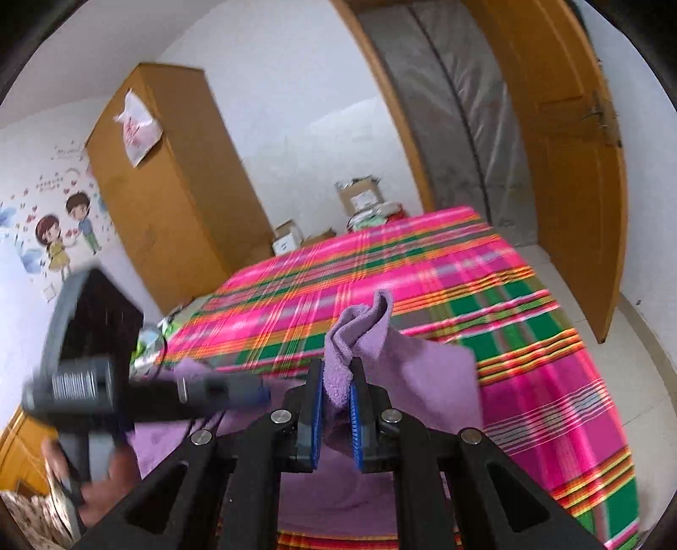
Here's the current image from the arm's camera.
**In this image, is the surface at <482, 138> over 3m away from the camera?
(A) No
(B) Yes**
A

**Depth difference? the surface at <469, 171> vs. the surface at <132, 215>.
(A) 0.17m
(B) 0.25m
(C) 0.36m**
B

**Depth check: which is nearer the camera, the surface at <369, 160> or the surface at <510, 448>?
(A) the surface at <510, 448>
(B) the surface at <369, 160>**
A

